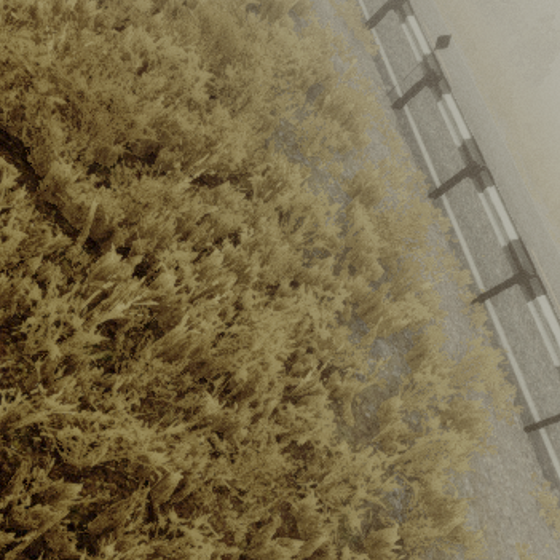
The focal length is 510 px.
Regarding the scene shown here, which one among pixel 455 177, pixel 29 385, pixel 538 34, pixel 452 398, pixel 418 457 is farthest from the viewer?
pixel 538 34

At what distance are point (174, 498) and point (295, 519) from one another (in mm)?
984

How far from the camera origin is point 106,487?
277 cm

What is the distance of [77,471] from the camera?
8.97 feet

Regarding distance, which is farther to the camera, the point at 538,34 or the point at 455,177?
the point at 538,34

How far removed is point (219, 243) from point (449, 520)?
3055 mm

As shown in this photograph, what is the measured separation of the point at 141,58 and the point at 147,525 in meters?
3.87

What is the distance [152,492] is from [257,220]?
2.50 metres

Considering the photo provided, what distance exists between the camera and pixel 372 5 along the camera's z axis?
11470 mm

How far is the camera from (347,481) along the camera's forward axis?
3.92 m

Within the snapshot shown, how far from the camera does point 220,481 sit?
10.0 feet

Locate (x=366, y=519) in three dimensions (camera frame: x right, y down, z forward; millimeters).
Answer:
(688, 1918, 3803)

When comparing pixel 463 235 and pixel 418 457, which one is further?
pixel 463 235

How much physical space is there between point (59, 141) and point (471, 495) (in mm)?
4599

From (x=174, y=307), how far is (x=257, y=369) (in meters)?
0.71

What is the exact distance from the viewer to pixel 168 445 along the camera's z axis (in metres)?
2.75

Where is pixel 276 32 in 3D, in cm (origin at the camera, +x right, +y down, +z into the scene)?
(2, -291, 671)

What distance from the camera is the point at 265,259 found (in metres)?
4.48

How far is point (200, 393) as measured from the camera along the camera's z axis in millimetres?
3530

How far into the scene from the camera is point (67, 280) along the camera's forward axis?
3370 mm

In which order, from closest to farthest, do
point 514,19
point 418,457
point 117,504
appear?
point 117,504, point 418,457, point 514,19

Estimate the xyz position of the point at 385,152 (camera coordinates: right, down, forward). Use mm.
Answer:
(1661, -1911, 8076)

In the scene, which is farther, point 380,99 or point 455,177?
point 380,99
